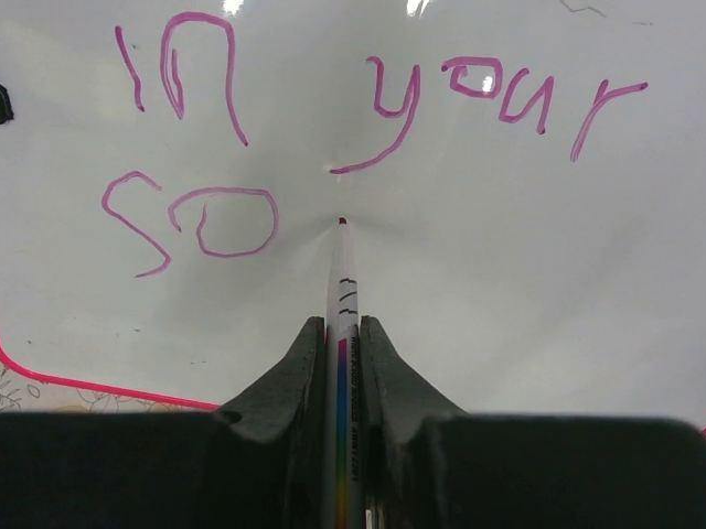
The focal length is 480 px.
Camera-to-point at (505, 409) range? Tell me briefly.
It's roughly 280 mm from the lens.
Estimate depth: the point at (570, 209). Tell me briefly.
It's roughly 197 mm from the lens.
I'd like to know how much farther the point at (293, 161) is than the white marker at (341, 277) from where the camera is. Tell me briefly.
It's 25 mm deeper.
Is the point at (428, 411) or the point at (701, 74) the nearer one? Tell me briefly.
Going with the point at (428, 411).
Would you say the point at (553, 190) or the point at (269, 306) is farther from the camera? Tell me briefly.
The point at (269, 306) is the more distant one.
